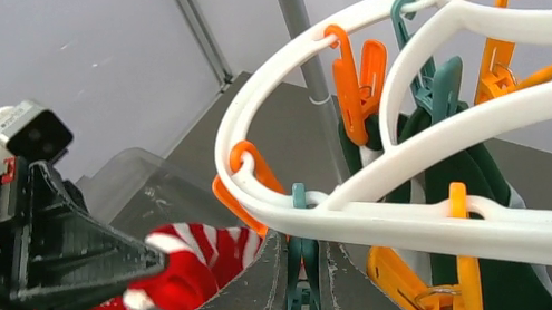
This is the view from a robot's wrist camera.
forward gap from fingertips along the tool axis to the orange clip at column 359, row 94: 73 mm
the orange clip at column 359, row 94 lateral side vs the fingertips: right
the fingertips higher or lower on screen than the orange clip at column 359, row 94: lower
